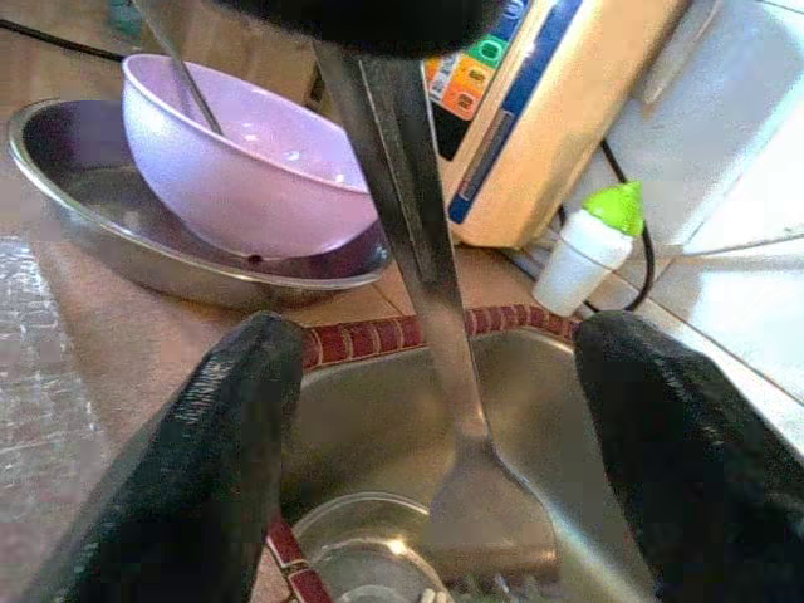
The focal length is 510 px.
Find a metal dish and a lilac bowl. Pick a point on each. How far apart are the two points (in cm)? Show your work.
Metal dish: at (150, 245), depth ~ 18.3 cm
Lilac bowl: at (245, 170), depth ~ 21.0 cm
Difference across the image ~ 4.3 cm
Depth difference = 21.0 - 18.3 = 2.7 cm
Total distance = sqrt(difference across the image**2 + depth difference**2) = sqrt(4.3**2 + 2.7**2) = 5.1 cm
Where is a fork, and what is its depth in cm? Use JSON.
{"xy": [432, 327], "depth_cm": 9.6}
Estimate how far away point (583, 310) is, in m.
0.42
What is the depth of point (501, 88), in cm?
35.8
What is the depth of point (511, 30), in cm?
35.1
